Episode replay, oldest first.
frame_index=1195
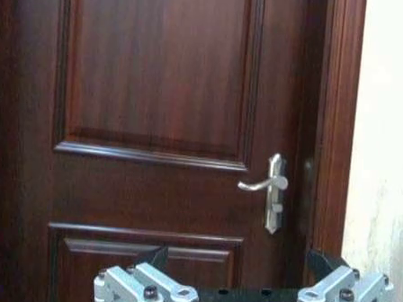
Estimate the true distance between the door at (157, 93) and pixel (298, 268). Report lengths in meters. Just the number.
0.473
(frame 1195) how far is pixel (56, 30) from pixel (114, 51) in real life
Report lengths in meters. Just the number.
0.135
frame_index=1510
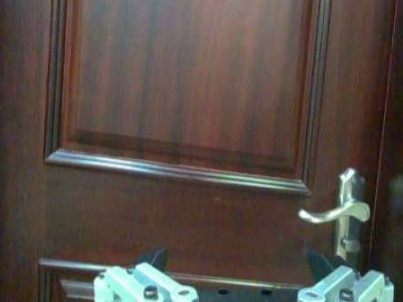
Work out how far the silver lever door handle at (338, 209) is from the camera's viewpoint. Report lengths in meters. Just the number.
0.490
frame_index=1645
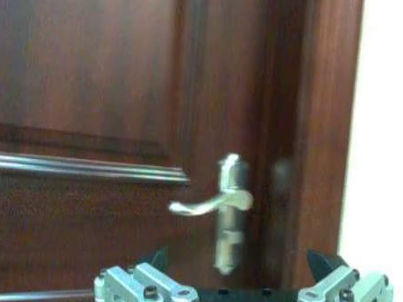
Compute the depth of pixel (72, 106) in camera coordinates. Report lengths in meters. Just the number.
0.452
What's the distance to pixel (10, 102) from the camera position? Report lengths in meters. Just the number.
0.435
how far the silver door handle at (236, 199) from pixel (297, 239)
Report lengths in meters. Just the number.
0.104
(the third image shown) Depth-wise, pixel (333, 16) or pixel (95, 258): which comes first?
pixel (333, 16)
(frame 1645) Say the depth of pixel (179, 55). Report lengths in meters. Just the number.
0.482
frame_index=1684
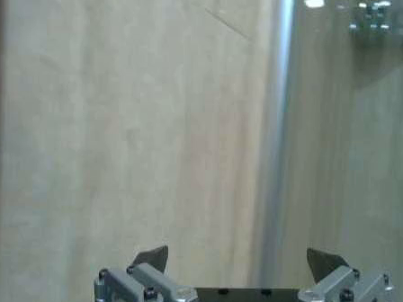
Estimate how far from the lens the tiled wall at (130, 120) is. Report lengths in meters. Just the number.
0.464
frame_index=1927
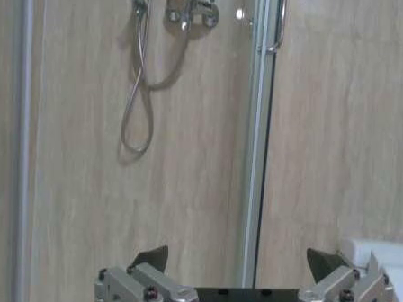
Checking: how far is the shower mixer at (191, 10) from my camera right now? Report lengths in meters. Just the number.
1.169
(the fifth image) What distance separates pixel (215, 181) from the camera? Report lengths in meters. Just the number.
1.222
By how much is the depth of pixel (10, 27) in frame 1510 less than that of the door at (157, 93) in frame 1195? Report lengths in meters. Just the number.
0.206
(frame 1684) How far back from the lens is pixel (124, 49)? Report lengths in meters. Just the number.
0.449
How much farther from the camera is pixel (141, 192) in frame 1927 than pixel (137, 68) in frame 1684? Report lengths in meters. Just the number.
0.766
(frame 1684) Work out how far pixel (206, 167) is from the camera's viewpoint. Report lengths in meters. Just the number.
0.587
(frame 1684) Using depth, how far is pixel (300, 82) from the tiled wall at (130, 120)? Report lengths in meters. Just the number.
0.390
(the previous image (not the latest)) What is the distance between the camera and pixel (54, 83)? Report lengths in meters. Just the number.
0.369
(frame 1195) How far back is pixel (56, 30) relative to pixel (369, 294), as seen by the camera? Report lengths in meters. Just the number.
0.591
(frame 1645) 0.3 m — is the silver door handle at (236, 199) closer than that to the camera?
no
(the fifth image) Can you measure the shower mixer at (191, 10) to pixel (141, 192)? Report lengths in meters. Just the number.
0.583
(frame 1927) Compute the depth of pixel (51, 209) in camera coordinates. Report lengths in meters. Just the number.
1.245
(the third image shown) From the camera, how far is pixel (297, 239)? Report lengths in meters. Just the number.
0.412
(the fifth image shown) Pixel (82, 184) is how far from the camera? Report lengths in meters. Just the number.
1.240
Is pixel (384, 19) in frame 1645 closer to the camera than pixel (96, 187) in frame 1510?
yes
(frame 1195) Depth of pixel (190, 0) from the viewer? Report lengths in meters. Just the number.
0.743
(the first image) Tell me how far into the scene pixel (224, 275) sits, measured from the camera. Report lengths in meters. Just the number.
0.773
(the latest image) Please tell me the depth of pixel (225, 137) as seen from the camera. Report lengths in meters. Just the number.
1.220
